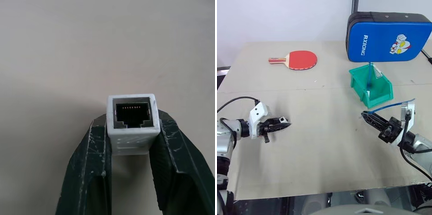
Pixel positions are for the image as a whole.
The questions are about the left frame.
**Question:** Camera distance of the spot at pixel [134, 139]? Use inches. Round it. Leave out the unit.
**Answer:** 3

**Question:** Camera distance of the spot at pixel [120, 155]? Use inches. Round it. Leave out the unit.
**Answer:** 3

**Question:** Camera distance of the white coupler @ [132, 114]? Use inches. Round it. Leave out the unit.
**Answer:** 3

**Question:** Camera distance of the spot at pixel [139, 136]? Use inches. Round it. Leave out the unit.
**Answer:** 3

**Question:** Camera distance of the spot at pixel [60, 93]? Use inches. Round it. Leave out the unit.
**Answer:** 4

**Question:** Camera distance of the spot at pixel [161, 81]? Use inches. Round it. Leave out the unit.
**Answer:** 5

